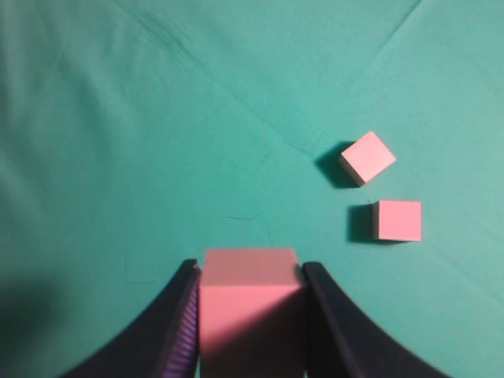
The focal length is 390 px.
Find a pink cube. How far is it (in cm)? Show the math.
Pixel: (368, 157)
Opposite edges: (348, 172), (384, 144)
Size in the image = sqrt((384 - 348)^2 + (172 - 144)^2) = 46 px
Real size ≈ 3.6 cm
Depth = focal length * real size / size in the image = 390 * 3.6 / 46 = 30.5 cm
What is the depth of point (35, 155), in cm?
38.0
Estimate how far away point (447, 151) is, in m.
0.322
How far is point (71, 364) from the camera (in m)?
0.337
